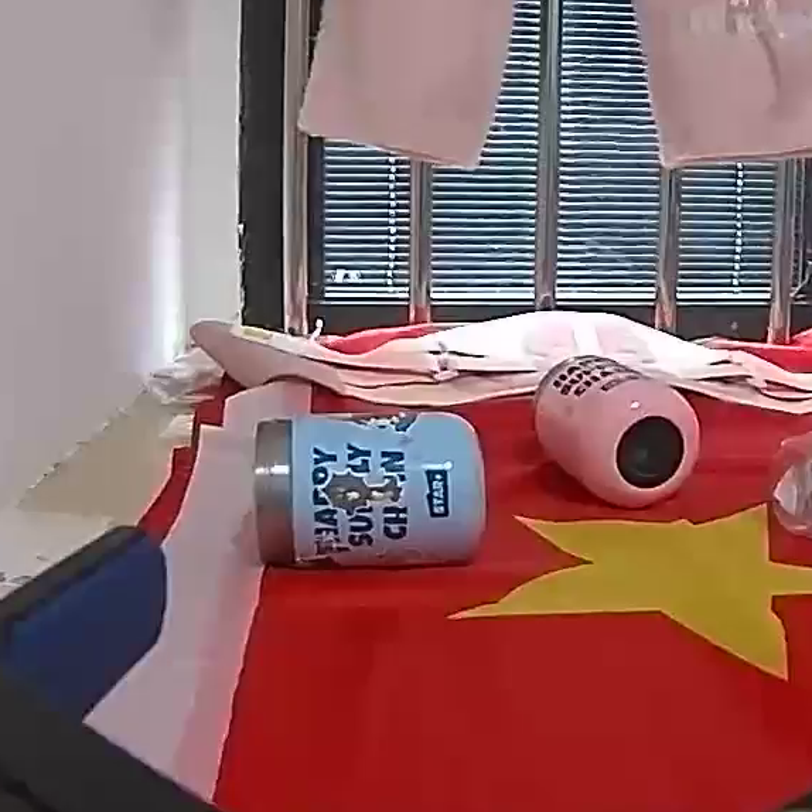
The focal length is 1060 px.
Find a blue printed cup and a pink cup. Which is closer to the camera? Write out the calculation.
Blue printed cup: pixel (368, 488), depth ≈ 49.9 cm
Pink cup: pixel (616, 429), depth ≈ 61.0 cm
Comparison: 49.9 < 61.0
Closer to the camera: blue printed cup
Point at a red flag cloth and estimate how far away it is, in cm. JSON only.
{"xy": [514, 691], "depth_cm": 39.7}
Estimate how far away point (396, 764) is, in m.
0.343
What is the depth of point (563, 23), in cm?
106.7
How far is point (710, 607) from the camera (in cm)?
47.4
